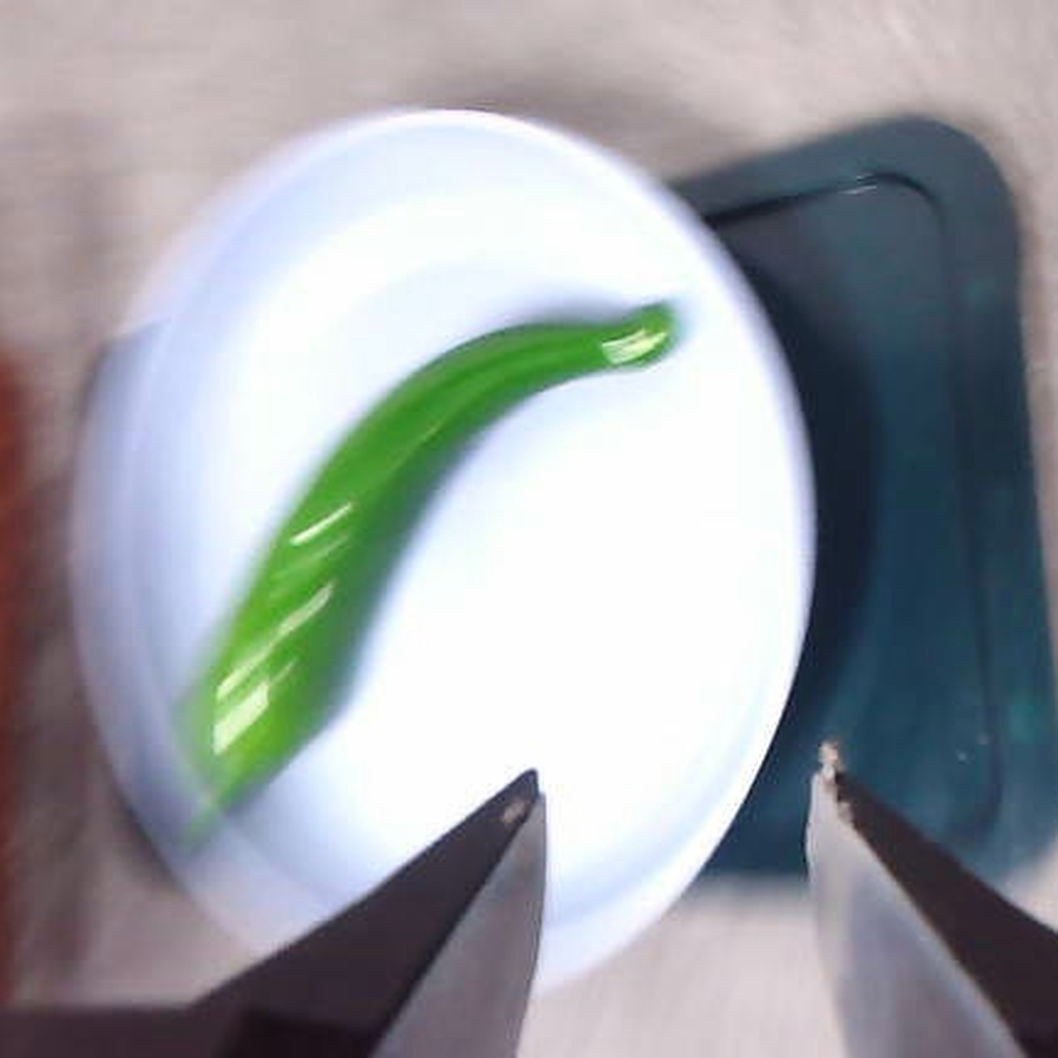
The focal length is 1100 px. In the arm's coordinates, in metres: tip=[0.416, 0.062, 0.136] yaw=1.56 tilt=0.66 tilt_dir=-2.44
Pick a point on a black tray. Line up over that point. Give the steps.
Black tray: at (870, 233)
Where the gripper would land: (939, 787)
Gap right in the picture ≈ -0.009 m
Gap up in the picture ≈ 0.115 m
Picture right, in the arm's axes = (cos(yaw), sin(yaw)) = (cos(1.56), sin(1.56)) = (0.011, 1.000)
Picture up, in the arm's axes = (-sin(yaw), cos(yaw)) = (-1.000, 0.011)
Move = gap right × picture right + gap up × picture up = -0.009 × (0.011, 1.000) + 0.115 × (-1.000, 0.011) = (-0.115, -0.008) m
New position = tip + move = (0.416, 0.062) + (-0.115, -0.008) = (0.301, 0.054) m
Distance to move = √((-0.115)² + (-0.008)²) = 0.115 m
Lined up to begin with (within 0.02 m)? 0.115 ≥ 0.02, so no
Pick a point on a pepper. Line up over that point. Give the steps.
Pepper: at (273, 686)
Where the gripper would land: (939, 787)
Gap right in the picture ≈ -0.154 m
Gap up in the picture ≈ 0.019 m
Picture right, in the arm's axes = (cos(yaw), sin(yaw)) = (cos(1.56), sin(1.56)) = (0.011, 1.000)
Picture up, in the arm's axes = (-sin(yaw), cos(yaw)) = (-1.000, 0.011)
Move = gap right × picture right + gap up × picture up = -0.154 × (0.011, 1.000) + 0.019 × (-1.000, 0.011) = (-0.021, -0.154) m
New position = tip + move = (0.416, 0.062) + (-0.021, -0.154) = (0.395, -0.092) m
Distance to move = √((-0.021)² + (-0.154)²) = 0.155 m
Lined up to begin with (within 0.02 m)? 0.155 ≥ 0.02, so no
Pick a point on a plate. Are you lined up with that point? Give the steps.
Plate: at (593, 613)
Where the gripper would land: (939, 787)
Gap right in the picture ≈ -0.079 m
Gap up in the picture ≈ 0.037 m
Picture right, in the arm's axes = (cos(yaw), sin(yaw)) = (cos(1.56), sin(1.56)) = (0.011, 1.000)
Picture up, in the arm's axes = (-sin(yaw), cos(yaw)) = (-1.000, 0.011)
Move = gap right × picture right + gap up × picture up = -0.079 × (0.011, 1.000) + 0.037 × (-1.000, 0.011) = (-0.038, -0.079) m
New position = tip + move = (0.416, 0.062) + (-0.038, -0.079) = (0.378, -0.017) m
Distance to move = √((-0.038)² + (-0.079)²) = 0.088 m
Lined up (within 0.02 m)? 0.088 ≥ 0.02, so no
